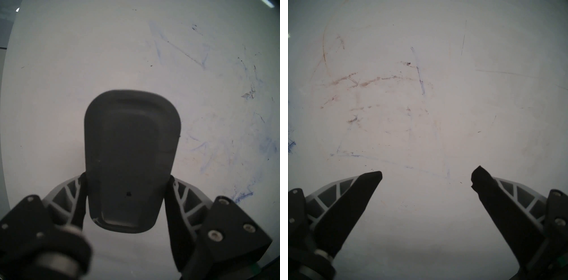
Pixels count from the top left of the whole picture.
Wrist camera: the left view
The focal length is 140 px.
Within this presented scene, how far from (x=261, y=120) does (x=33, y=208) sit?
0.793 ft

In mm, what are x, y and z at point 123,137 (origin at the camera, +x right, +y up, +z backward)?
(-10, 1, -86)

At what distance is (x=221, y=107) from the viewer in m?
0.156

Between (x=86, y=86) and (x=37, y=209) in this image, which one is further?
(x=86, y=86)

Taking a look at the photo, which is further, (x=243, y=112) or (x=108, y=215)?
(x=243, y=112)

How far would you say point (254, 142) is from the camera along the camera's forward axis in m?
0.172

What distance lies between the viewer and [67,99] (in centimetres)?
14.8

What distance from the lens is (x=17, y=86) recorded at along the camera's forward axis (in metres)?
0.138

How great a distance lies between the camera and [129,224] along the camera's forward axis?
11.2 centimetres

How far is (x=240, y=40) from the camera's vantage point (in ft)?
0.418

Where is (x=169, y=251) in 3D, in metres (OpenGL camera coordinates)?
(0.066, -0.232, -0.261)

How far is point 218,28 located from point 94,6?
0.431 ft

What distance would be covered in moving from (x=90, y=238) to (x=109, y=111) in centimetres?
27.9

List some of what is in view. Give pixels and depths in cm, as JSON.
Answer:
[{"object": "dark grey eraser", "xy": [130, 147], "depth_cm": 8.8}]

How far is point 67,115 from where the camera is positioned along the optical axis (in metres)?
0.155

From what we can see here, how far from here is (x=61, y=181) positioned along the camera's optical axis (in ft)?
0.628

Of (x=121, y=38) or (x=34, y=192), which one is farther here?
(x=34, y=192)

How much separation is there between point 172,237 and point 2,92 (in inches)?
9.49
